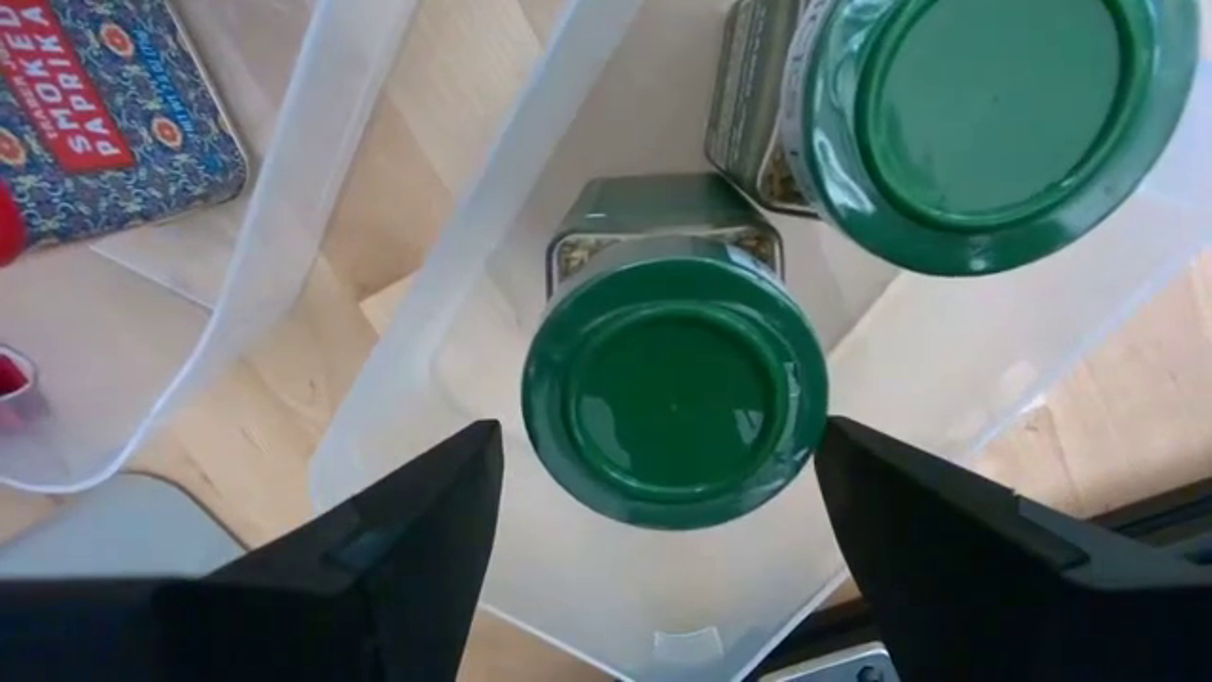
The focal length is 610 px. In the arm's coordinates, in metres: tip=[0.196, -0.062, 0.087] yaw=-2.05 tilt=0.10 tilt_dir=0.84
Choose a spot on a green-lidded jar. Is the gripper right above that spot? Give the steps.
Green-lidded jar: pixel (675, 387)
Where the gripper would land: (663, 440)
Offset right in the image ≈ 0.001 m
Offset up in the image ≈ 0.016 m
Image right, in the arm's axes = (cos(yaw), sin(yaw)) = (cos(-2.05), sin(-2.05)) = (-0.461, -0.887)
Image up, in the arm's axes = (-sin(yaw), cos(yaw)) = (0.887, -0.461)
Move = offset right · image right + offset up · image up = 0.001 · (-0.461, -0.887) + 0.016 · (0.887, -0.461) = (0.014, -0.008) m
New position = tip + move = (0.196, -0.062) + (0.014, -0.008) = (0.210, -0.070) m
Distance to move = √(0.014² + (-0.008)²) = 0.016 m
Lined up (within 0.02 m)? 0.016 < 0.02, so yes
